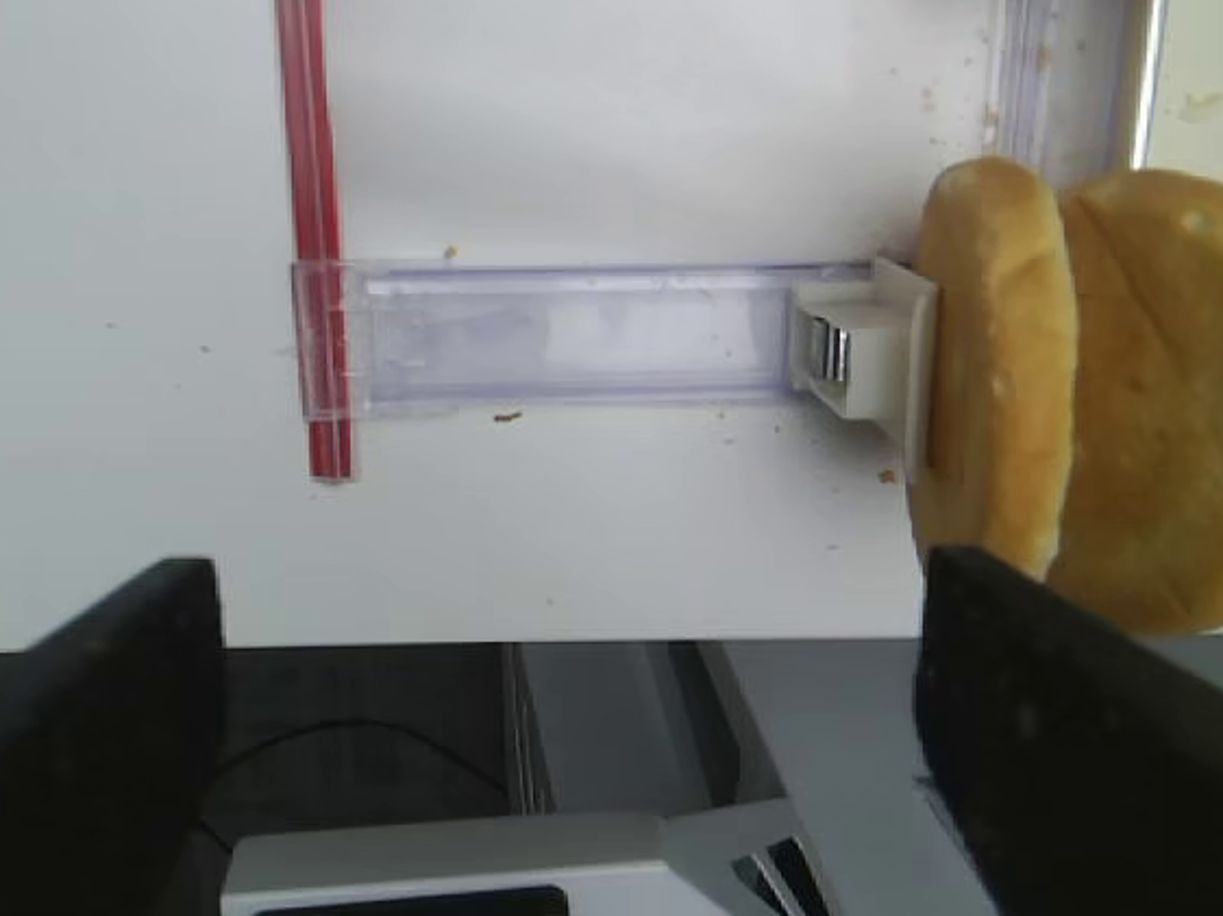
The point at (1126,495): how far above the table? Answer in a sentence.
Measured up from the table, the point at (1126,495) is at 0.072m.
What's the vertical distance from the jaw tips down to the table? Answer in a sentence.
The tool tip's height over the table is 0.149m.
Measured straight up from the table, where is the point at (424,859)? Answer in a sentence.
The point at (424,859) is 0.021m above the table.
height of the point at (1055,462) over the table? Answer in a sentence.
The point at (1055,462) is 0.097m above the table.
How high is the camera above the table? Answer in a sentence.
The camera is 0.257m above the table.
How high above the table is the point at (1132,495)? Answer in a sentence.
The point at (1132,495) is 0.073m above the table.
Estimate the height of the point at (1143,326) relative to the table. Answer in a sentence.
The point at (1143,326) is 0.066m above the table.
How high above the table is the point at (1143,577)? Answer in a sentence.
The point at (1143,577) is 0.077m above the table.
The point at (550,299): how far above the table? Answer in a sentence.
Relative to the table, the height of the point at (550,299) is 0.000m.
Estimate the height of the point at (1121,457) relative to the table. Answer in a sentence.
Measured up from the table, the point at (1121,457) is at 0.069m.
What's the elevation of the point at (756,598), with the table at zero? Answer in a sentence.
The point at (756,598) is 0.000m above the table.
